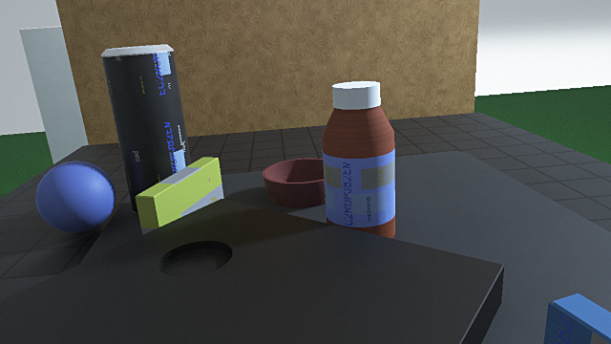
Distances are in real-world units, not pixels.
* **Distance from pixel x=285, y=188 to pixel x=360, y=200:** 9.0 centimetres
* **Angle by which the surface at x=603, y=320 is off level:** 0°
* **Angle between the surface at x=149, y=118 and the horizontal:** 90°
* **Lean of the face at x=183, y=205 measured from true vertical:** 0°
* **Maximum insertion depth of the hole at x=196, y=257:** 0.5 centimetres
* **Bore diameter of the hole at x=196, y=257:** 4.1 centimetres
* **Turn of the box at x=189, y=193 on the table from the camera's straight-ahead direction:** 19°
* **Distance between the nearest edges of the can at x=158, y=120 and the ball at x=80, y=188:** 1.0 centimetres
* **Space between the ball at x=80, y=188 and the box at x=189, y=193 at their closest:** 4.5 centimetres
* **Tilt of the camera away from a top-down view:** 72°
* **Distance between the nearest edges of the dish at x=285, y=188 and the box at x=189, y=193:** 3.5 centimetres
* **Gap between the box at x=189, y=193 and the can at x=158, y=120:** 0.5 centimetres
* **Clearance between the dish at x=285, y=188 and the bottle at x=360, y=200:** 3.2 centimetres
